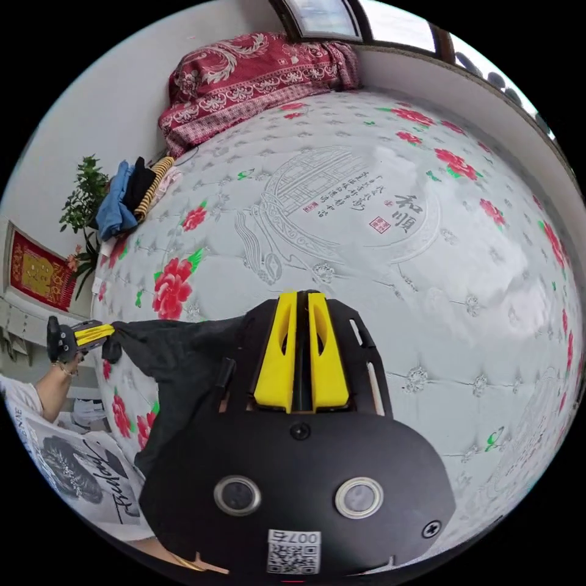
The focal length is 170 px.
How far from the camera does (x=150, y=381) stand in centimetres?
23.9

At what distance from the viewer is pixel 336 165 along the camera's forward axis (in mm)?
275

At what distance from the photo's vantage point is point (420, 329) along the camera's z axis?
0.172 meters

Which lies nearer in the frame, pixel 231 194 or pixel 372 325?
pixel 372 325

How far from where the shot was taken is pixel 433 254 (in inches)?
7.50

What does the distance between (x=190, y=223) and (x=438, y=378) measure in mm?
516

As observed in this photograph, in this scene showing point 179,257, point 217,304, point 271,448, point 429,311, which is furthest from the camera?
point 179,257

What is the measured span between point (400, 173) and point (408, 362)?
334 mm

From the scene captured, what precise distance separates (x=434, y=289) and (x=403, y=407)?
15.1cm

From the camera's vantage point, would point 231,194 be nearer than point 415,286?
No

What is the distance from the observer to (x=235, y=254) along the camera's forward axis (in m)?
0.262

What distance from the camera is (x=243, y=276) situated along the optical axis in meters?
0.247

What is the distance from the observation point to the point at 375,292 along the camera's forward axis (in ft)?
0.647

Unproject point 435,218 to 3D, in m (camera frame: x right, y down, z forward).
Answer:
(0.230, -0.132, 0.202)

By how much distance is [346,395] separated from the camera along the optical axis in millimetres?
59

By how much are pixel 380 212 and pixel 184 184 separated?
0.561m

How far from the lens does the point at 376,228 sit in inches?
8.65

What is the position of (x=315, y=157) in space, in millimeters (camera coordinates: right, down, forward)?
(48, -308, 294)

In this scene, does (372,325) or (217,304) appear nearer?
(372,325)

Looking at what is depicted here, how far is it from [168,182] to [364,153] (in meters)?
0.615

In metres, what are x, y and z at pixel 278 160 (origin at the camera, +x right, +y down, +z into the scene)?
(-0.036, -0.321, 0.317)

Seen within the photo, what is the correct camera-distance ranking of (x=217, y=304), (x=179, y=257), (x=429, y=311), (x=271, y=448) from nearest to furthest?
1. (x=271, y=448)
2. (x=429, y=311)
3. (x=217, y=304)
4. (x=179, y=257)

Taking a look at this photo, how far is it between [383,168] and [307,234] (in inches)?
8.84
